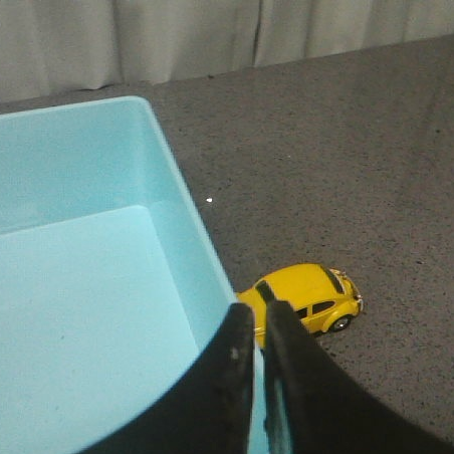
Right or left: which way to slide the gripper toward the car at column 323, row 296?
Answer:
Looks like right.
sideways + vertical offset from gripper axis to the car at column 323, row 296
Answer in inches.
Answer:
You'd move 1.9 inches right and 3.7 inches down.
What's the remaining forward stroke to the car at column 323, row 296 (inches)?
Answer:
Around 7.9 inches to go.
